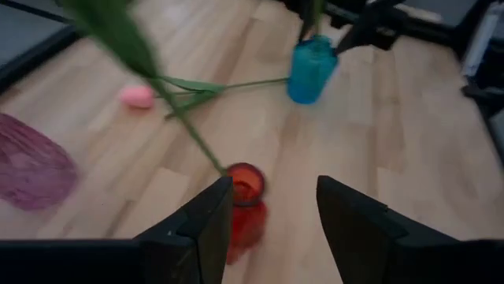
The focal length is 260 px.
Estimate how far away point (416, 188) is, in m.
0.346
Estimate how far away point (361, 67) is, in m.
0.507
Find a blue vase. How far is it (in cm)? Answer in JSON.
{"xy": [313, 57], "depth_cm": 36.5}
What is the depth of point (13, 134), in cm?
22.0
